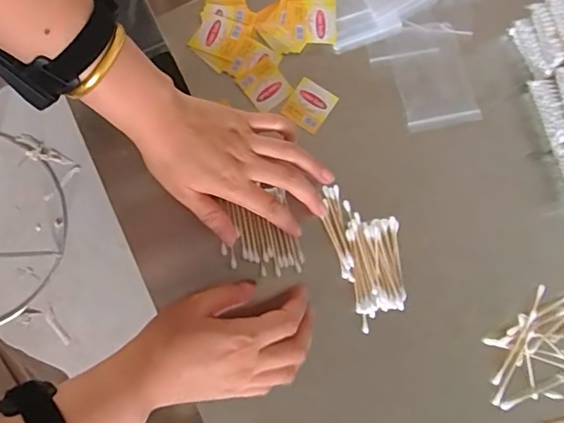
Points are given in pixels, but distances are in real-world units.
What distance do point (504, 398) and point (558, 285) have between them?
0.107 m

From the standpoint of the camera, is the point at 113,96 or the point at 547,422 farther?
the point at 547,422

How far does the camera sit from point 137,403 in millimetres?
363

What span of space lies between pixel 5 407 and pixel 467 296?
0.378 meters

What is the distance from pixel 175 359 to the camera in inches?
15.10

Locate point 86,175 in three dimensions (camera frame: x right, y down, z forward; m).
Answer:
(-0.353, -0.066, 0.905)

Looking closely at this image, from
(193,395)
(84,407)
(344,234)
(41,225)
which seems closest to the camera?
(84,407)

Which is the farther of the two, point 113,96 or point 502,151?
point 502,151

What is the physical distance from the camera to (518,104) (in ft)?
1.729

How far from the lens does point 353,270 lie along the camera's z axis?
47.8 cm

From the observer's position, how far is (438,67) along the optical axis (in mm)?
503

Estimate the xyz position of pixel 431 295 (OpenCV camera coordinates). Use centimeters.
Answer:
(13.1, 7.2, 50.1)

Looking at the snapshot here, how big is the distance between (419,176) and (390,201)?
0.112 feet

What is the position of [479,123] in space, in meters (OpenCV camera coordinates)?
(0.177, -0.082, 0.499)

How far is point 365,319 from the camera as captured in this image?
47.9 centimetres

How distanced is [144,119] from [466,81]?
301 mm

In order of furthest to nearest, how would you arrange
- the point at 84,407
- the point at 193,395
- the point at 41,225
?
the point at 41,225 > the point at 193,395 > the point at 84,407

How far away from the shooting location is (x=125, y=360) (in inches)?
14.57

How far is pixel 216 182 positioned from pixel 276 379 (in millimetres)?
161

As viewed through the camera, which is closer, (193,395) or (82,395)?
(82,395)

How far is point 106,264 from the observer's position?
89.7cm

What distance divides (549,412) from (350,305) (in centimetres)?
17.8

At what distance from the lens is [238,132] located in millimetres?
433
